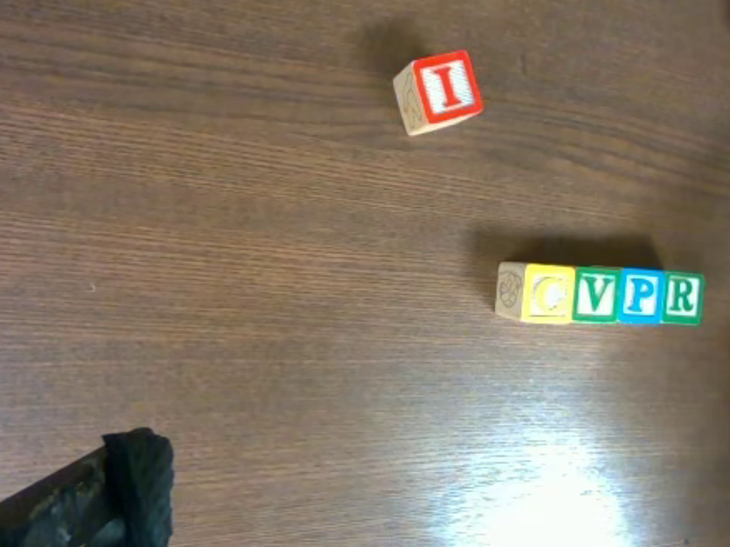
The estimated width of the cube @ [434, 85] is 3.9 centimetres.
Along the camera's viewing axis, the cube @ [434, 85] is 25.4 centimetres out.
